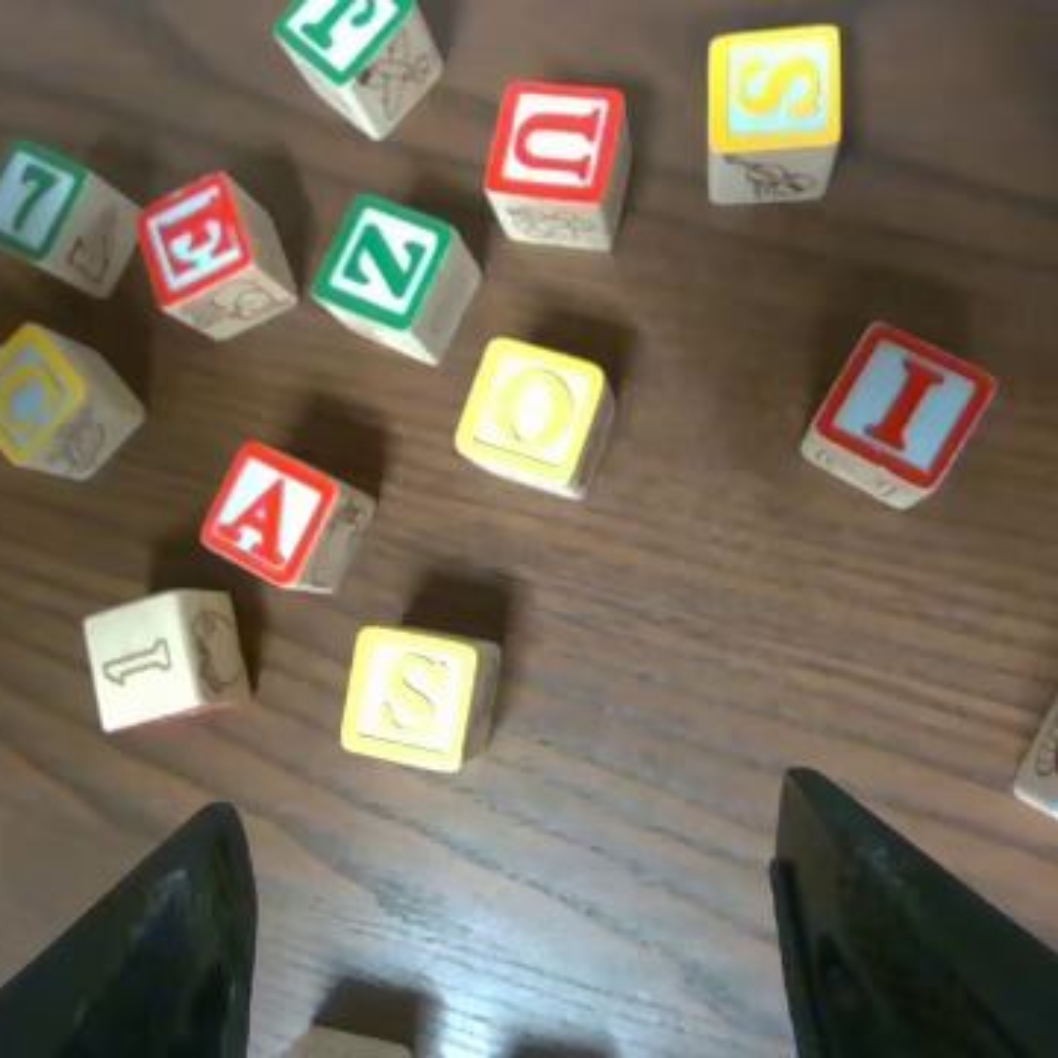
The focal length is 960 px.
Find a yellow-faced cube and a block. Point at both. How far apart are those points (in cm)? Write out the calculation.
Yellow-faced cube: pixel (539, 409), depth ≈ 22.6 cm
Block: pixel (903, 407), depth ≈ 20.8 cm
Offset across the image ≈ 7.9 cm
Depth offset = 22.6 − 20.8 = 1.8 cm
Distance = √(offset across the image² + depth offset²) = √(7.9² + 1.8²) = 8.1 cm
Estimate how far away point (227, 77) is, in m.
0.290
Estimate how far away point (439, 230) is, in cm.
23.6
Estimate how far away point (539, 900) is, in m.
0.243
